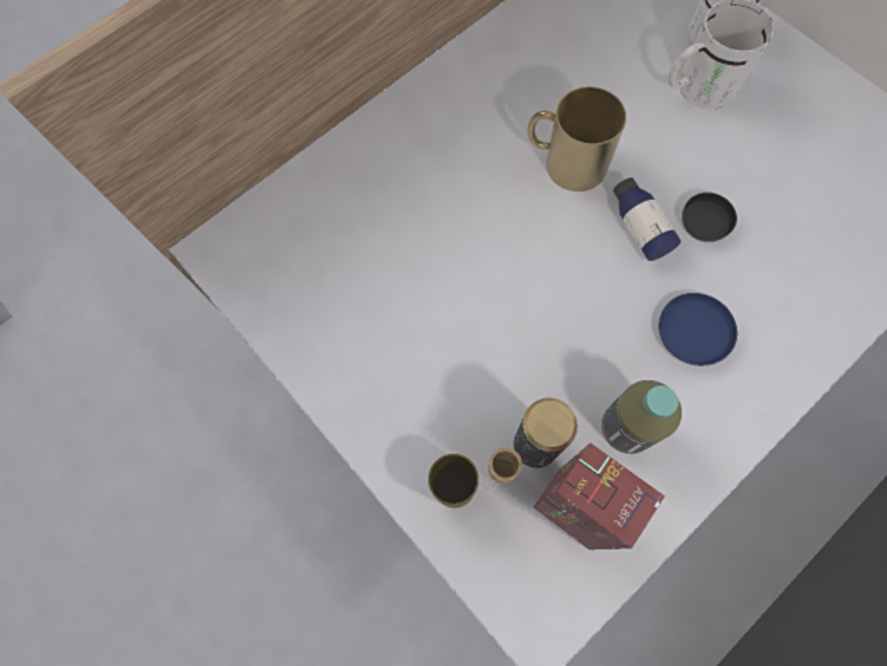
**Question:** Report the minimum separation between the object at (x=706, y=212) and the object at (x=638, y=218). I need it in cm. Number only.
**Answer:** 2.4

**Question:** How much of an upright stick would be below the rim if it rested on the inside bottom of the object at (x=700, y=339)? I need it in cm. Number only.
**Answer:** 1.1

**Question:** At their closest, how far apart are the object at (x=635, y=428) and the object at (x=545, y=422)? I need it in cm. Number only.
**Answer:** 5.3

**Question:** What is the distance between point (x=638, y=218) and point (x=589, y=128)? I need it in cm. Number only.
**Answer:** 15.0

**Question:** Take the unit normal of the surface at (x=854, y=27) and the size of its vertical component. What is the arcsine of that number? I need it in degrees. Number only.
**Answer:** 0

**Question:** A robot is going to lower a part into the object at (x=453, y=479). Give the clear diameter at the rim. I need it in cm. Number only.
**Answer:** 4.9

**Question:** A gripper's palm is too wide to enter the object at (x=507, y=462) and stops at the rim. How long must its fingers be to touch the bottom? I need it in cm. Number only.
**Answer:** 4.7

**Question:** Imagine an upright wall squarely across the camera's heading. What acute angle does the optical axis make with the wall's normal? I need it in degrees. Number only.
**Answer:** 71

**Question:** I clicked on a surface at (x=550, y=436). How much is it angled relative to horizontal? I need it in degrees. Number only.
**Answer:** 0

